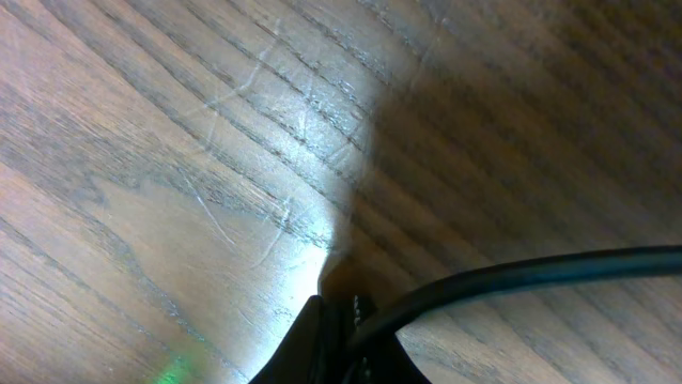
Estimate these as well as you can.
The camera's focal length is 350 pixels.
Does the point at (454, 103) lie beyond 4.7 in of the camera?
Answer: no
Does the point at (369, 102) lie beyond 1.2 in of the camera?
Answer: yes
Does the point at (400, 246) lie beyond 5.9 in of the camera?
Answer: no
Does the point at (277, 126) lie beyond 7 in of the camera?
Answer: no
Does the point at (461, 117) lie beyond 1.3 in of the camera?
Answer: yes
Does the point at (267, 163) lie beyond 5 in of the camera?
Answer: no
